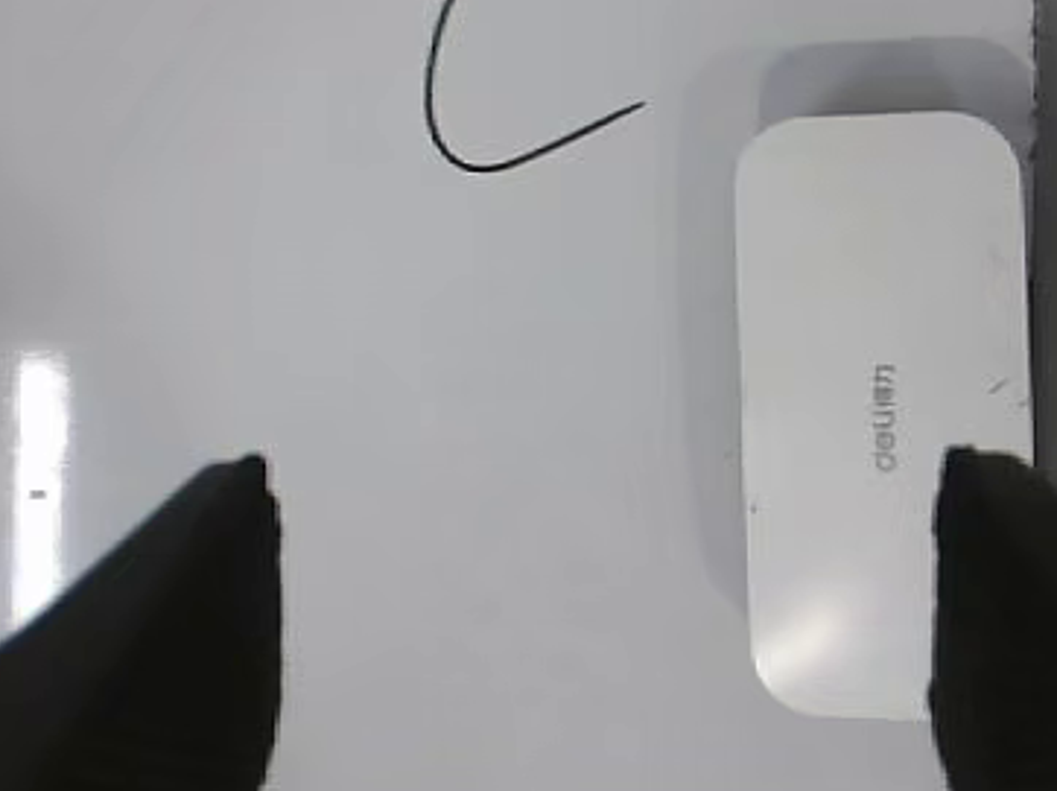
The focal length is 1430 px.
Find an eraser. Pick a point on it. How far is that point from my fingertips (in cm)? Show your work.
Where the fingertips would meet: at (600, 550), depth ≈ 12.1 cm
Eraser: at (877, 413), depth ≈ 32.9 cm
Ahead = object depth - fingertip depth = 32.9 - 12.1 = 20.8 cm
Right of the fingertips ≈ 6.2 cm
Down from the fingertips ≈ 1.2 cm
Straight-line distance = √(ahead² + right² + down²) = √(20.8² + 6.2² + 1.2²) = 21.7 cm
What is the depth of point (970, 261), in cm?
31.9
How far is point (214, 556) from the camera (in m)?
0.10
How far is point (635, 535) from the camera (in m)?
0.35
